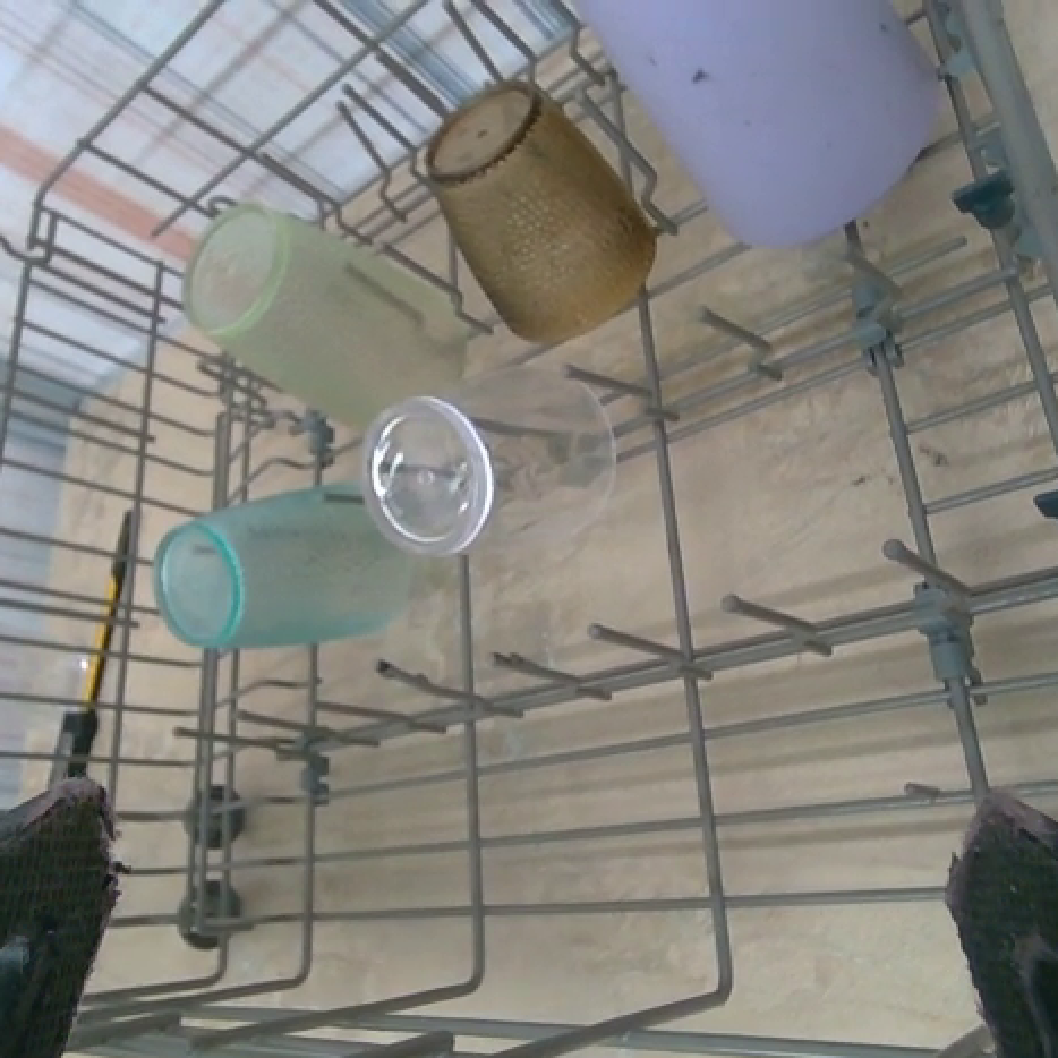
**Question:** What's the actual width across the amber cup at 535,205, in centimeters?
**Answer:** around 6.6 centimeters

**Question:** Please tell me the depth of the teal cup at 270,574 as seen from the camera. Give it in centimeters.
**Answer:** around 37.3 centimeters

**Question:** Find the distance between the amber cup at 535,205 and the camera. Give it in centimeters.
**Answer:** around 32.1 centimeters

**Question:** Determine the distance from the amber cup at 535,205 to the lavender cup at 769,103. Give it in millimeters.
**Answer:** around 88 millimeters

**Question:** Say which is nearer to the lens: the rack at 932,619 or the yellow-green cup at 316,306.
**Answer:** the rack

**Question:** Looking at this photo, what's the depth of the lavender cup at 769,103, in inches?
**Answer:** around 10.6 inches

